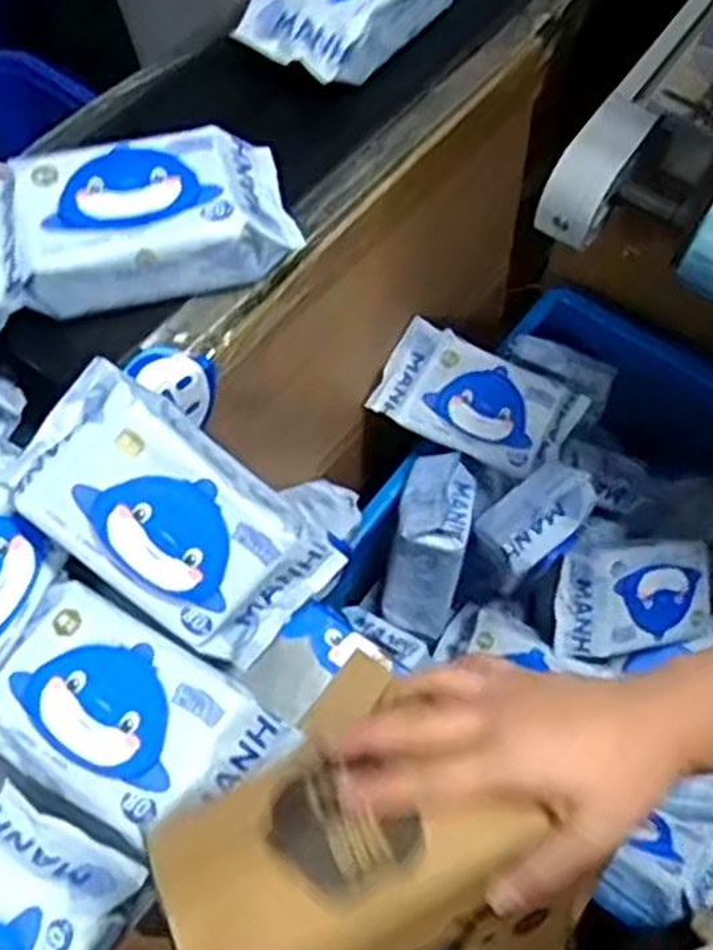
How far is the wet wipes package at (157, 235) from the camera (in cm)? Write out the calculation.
Opposite edges: (15, 245), (282, 196)
Physical size ~ 20.0 cm
Size in pixels = sqrt((282 - 15)**2 + (245 - 196)**2) = 271 px
Focal length ~ 930 px
Depth = focal length * physical size / size in pixels = 930 * 20.0 / 271 = 68.6 cm
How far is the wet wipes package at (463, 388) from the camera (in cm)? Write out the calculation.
Opposite edges: (386, 362), (561, 446)
Physical size ~ 20.9 cm
Size in pixels = sqrt((561 - 386)**2 + (446 - 362)**2) = 194 px
Depth = focal length * physical size / size in pixels = 930 * 20.9 / 194 = 100.2 cm
